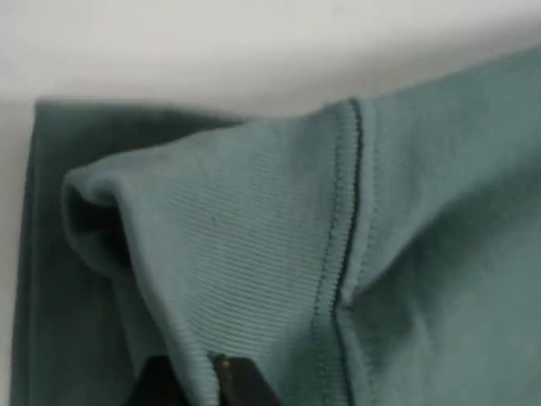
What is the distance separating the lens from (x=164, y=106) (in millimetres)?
152

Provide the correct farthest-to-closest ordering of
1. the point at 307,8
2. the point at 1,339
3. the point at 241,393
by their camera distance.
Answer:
1. the point at 307,8
2. the point at 1,339
3. the point at 241,393

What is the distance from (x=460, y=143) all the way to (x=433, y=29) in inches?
1.10

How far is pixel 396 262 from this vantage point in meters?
0.153

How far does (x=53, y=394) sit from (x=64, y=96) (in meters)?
0.061

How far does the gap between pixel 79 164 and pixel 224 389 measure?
6.5 centimetres

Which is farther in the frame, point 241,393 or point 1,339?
point 1,339

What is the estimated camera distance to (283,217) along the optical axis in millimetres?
145

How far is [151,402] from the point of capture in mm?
96

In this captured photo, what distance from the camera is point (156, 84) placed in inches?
6.02

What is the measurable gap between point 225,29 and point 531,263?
0.082 m

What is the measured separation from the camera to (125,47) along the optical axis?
0.153 m

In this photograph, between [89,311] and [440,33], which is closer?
[89,311]

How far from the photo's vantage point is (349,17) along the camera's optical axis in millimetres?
164

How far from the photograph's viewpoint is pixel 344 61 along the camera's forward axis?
162 mm

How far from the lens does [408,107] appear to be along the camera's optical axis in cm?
15.8

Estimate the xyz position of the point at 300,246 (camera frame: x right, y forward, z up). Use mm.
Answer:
(6, 146, -9)

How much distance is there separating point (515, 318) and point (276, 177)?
5.8 centimetres

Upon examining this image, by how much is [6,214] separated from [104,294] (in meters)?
0.026

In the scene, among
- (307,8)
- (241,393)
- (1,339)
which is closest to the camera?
(241,393)

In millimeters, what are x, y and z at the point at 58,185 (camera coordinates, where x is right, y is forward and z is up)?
(-43, 143, 4)

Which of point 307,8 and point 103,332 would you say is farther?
point 307,8

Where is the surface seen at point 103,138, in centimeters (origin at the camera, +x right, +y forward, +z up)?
(-3.5, 14.8, 1.3)
